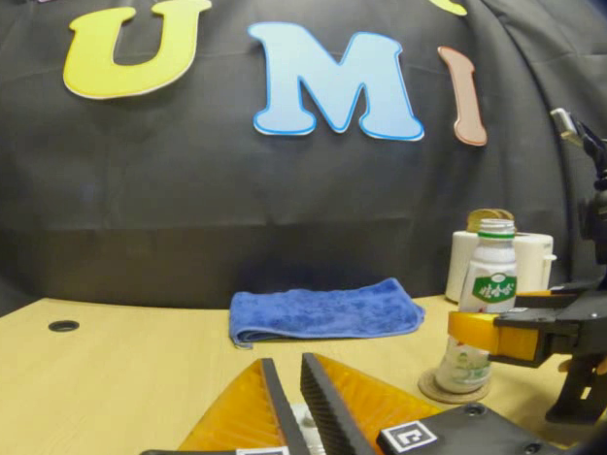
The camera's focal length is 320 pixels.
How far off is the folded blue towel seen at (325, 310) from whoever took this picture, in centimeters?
54
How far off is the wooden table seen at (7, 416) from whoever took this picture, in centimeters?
14
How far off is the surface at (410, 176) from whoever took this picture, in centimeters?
67
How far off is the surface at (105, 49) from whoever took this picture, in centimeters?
49
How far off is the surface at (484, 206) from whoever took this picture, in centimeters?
71
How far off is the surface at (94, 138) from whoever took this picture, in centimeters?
50
